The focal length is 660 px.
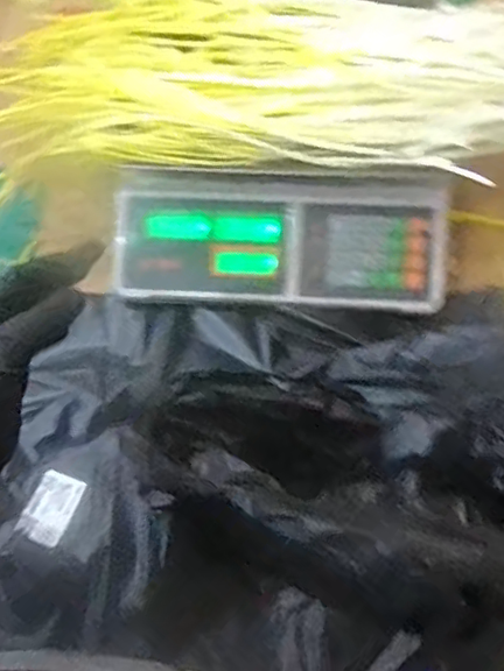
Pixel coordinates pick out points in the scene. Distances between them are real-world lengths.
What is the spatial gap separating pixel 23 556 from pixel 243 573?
18.5 centimetres

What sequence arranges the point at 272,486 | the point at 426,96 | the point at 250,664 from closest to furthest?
the point at 272,486 < the point at 250,664 < the point at 426,96

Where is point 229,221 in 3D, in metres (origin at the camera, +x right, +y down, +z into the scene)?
(-0.022, -0.110, 0.636)

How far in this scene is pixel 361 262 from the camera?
0.632 m

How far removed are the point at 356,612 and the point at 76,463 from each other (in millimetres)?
270

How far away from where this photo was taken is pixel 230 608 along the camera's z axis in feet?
1.783

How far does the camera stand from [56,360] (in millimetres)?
627

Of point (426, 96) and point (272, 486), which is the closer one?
point (272, 486)

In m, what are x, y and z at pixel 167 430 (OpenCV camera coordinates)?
(-0.063, 0.070, 0.492)

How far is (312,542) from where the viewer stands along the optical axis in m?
0.414

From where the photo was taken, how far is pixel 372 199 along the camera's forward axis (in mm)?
614

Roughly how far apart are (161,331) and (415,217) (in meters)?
0.267

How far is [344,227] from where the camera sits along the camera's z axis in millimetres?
626

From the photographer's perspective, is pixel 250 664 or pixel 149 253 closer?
pixel 250 664

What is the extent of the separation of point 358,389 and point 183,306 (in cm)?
19.6

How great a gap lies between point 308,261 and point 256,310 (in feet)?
0.227

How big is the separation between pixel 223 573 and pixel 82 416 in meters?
0.191

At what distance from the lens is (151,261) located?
64.3 cm

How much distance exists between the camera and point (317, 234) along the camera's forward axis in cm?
63.0

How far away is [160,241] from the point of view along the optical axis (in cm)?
63.9

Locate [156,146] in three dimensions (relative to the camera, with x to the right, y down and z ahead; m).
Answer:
(-0.087, -0.174, 0.601)

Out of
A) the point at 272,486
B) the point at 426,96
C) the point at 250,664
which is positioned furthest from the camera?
the point at 426,96

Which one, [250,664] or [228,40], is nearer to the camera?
[250,664]
